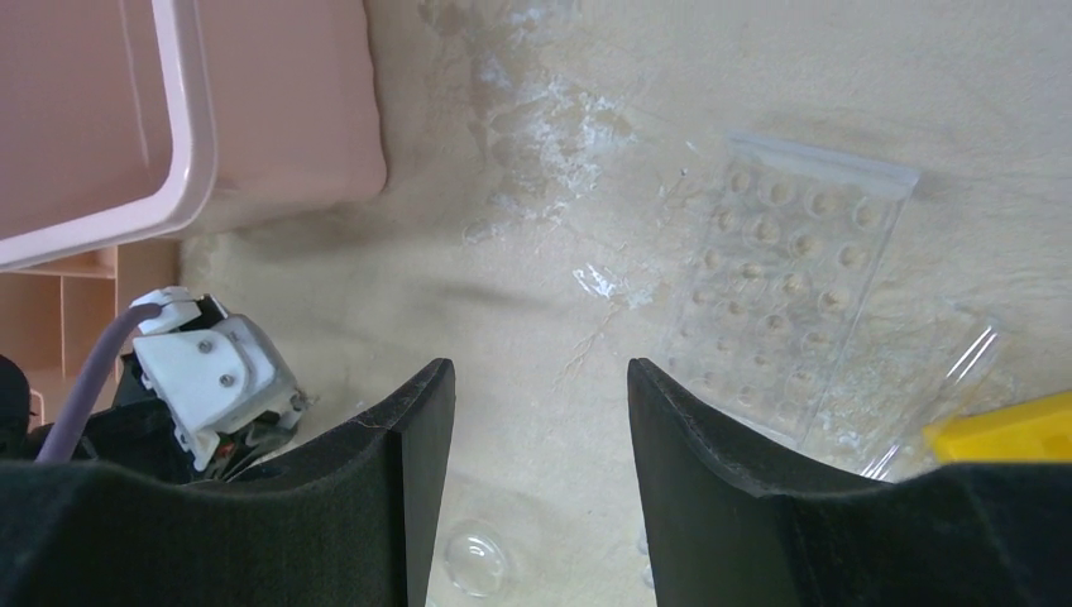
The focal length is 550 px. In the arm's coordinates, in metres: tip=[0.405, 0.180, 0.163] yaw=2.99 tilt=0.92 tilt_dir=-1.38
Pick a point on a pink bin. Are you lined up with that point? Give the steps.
Pink bin: at (191, 119)
Spot straight below the gripper: (660, 327)
Error right in the image ~ -0.143 m
Error up in the image ~ 0.085 m
Image right, in the arm's axes = (cos(yaw), sin(yaw)) = (cos(2.99), sin(2.99)) = (-0.989, 0.151)
Image up, in the arm's axes = (-sin(yaw), cos(yaw)) = (-0.151, -0.989)
Move = error right * image right + error up * image up = -0.143 * (-0.989, 0.151) + 0.085 * (-0.151, -0.989) = (0.129, -0.106) m
New position = tip + move = (0.405, 0.180) + (0.129, -0.106) = (0.534, 0.074) m
Distance to move = sqrt(0.129**2 + (-0.106)**2) = 0.167 m
Lined up (within 0.02 m)? 0.167 >= 0.02, so no
